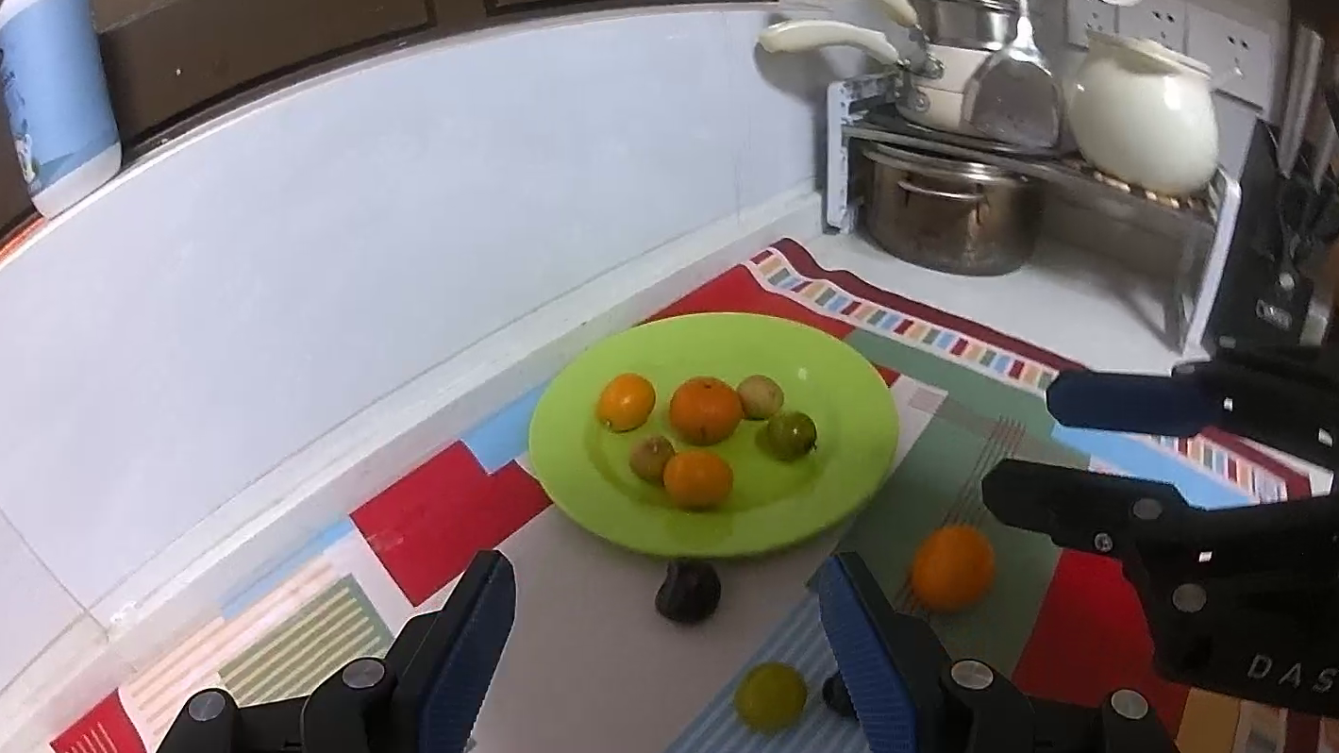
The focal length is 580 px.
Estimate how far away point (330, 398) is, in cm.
28.8
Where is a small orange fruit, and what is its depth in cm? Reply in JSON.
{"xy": [697, 480], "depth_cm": 28.5}
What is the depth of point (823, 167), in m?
0.571
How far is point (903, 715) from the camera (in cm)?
6.8
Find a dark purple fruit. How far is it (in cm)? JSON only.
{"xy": [692, 587], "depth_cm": 24.0}
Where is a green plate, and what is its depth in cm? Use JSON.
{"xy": [780, 502], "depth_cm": 28.8}
